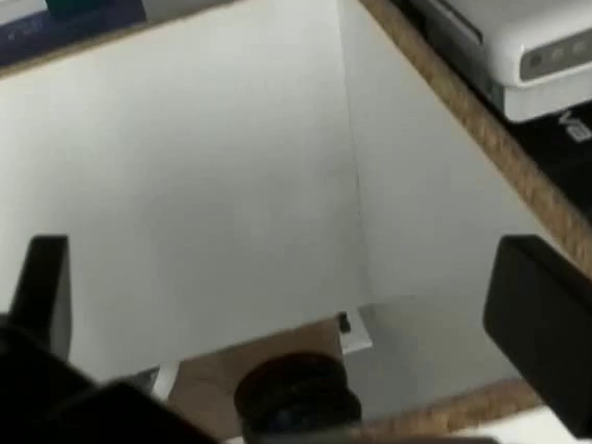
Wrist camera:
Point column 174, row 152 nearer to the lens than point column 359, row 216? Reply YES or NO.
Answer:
YES
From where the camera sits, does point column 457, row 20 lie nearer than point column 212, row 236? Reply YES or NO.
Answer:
NO
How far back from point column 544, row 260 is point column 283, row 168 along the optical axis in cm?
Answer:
38.5 cm
